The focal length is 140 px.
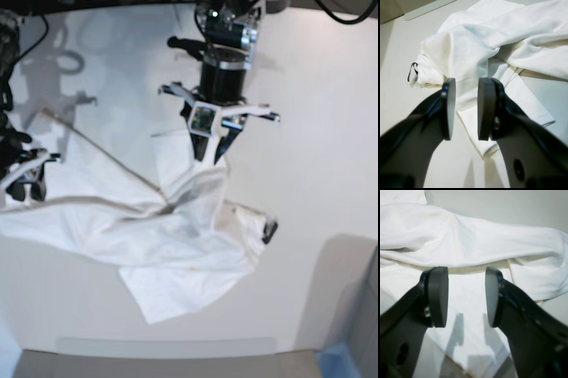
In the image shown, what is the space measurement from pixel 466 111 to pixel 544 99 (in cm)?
12.7

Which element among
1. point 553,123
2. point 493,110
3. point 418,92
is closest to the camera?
point 493,110

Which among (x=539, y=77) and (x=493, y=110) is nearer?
(x=493, y=110)

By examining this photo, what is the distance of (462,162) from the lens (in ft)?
0.710

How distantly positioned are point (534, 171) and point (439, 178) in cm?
19.2

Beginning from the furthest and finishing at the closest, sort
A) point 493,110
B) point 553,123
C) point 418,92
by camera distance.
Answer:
1. point 418,92
2. point 553,123
3. point 493,110

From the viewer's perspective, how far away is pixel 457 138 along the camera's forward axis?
240 mm

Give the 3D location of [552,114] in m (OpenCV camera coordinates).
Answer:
(0.116, 0.031, 0.214)

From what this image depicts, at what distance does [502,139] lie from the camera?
9.4cm

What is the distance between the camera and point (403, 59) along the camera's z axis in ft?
1.368

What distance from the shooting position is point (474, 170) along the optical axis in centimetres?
20.6

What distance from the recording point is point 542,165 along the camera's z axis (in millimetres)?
56

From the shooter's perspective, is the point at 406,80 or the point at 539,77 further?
the point at 406,80

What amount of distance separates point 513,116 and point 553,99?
7.09 inches

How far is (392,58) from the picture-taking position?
43.5 centimetres

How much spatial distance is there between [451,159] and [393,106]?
0.194m

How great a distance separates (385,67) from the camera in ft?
1.374

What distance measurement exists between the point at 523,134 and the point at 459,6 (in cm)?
54.7

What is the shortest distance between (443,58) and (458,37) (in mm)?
51

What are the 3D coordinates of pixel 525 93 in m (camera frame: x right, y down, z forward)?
(0.085, -0.001, 0.240)

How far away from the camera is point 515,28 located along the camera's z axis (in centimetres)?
28.1

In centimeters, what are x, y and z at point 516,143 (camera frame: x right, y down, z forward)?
(2.3, 2.6, 7.6)
